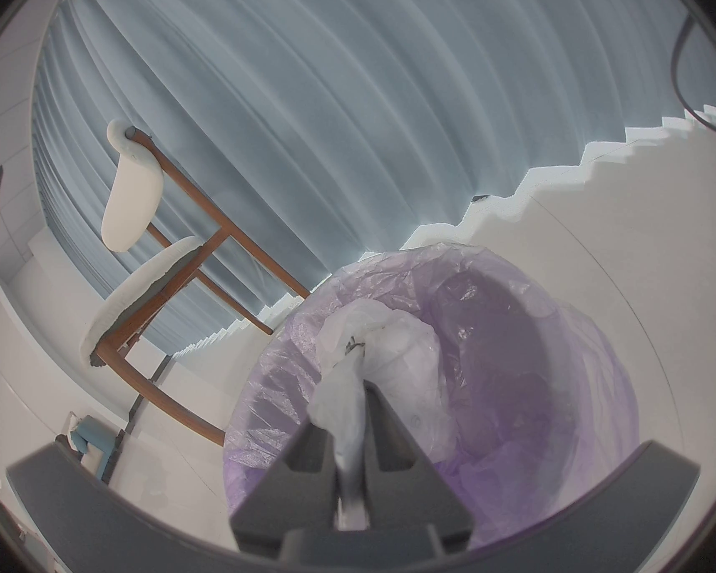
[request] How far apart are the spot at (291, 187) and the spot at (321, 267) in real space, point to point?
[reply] About 299 mm, straight-line.
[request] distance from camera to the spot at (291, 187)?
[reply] It's about 552 mm away.
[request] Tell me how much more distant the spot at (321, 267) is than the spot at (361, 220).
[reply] Just about 164 mm.
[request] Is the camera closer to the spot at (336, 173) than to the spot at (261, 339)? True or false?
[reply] True
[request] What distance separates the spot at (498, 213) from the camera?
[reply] It's 478 mm away.
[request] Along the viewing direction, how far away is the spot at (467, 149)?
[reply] Roughly 442 mm from the viewpoint.
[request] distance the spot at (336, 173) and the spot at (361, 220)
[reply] It comes to 155 mm.
